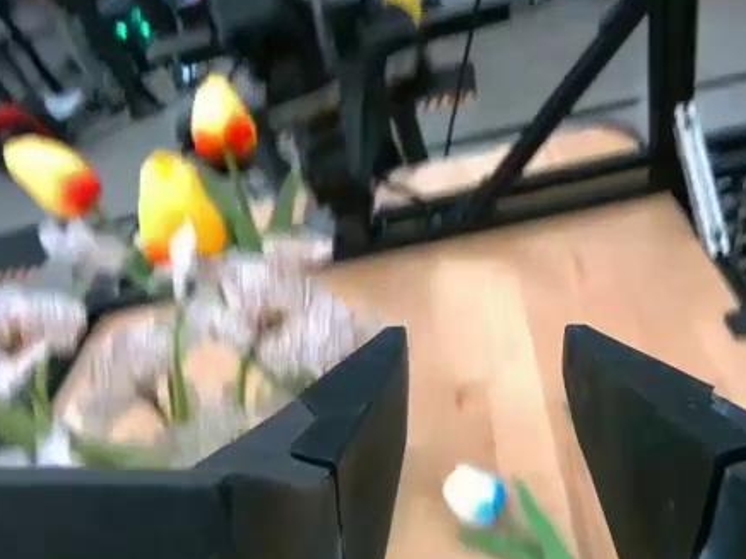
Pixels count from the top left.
Tell me how far into the scene the white tulip seen at (474,491) sits, measured from the camera.
1. 401 mm 2. 221 mm 3. 122 mm 4. 729 mm
1
Grasp planning: width of the white tulip seen at (474,491)?
1. 46 mm 2. 92 mm 3. 186 mm
1
